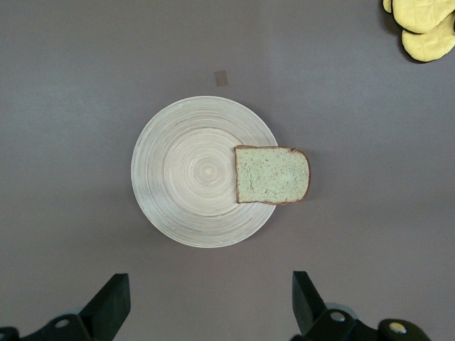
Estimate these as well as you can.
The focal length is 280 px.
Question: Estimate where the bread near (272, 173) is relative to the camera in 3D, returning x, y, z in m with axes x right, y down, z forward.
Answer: (0.082, 0.000, 0.529)

